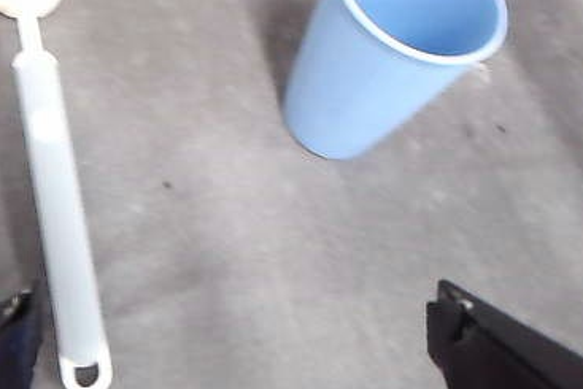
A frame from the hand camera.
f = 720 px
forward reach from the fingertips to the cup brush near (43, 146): 200 mm
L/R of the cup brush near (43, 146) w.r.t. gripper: left
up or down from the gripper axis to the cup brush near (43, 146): down
